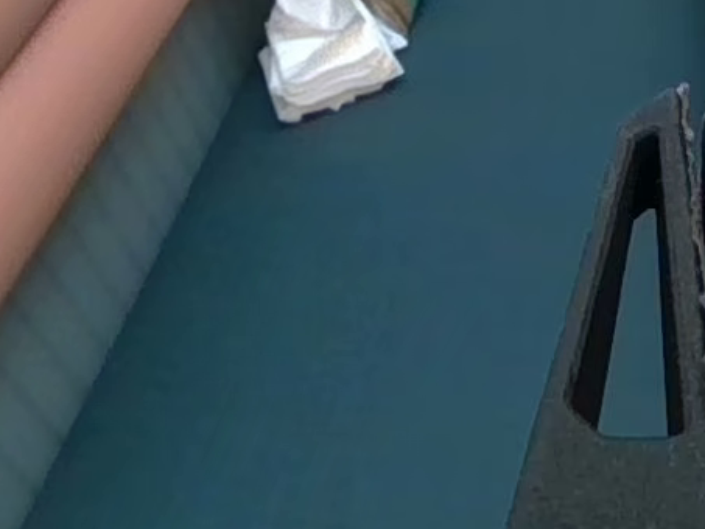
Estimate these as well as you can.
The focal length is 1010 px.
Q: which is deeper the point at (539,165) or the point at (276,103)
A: the point at (276,103)
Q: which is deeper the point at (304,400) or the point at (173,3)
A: the point at (173,3)
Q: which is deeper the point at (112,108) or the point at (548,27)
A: the point at (548,27)
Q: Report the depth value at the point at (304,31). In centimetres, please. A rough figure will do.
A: about 102 cm
